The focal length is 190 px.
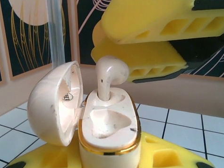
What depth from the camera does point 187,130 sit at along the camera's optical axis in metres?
0.535

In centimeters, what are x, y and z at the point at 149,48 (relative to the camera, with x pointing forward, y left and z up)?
(12.5, -2.5, 2.4)

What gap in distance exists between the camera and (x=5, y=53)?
586mm

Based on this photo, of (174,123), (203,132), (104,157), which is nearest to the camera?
(104,157)

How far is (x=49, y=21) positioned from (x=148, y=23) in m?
0.767

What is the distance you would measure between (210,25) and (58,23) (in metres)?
0.753

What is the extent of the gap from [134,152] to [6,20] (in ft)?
2.139

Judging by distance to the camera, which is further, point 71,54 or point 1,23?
point 71,54

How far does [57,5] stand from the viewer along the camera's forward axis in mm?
732

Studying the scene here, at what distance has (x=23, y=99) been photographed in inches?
26.84

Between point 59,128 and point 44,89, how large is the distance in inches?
0.62

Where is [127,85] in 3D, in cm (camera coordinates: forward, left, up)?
(74.9, -5.8, -0.4)

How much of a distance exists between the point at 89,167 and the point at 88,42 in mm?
727

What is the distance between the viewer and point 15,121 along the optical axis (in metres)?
0.569

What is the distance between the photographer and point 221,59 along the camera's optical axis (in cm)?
60.3

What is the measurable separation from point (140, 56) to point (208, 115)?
1.896 ft

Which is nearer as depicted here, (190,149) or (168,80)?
(190,149)

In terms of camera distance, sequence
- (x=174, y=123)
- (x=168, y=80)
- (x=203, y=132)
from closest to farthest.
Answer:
1. (x=203, y=132)
2. (x=174, y=123)
3. (x=168, y=80)

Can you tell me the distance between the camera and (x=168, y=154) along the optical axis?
7.5 centimetres

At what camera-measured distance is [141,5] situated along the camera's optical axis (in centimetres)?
7.7

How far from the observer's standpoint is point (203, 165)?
68 millimetres

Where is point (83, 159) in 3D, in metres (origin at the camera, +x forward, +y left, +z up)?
(0.064, 0.010, -0.026)

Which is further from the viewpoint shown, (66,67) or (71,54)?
(71,54)
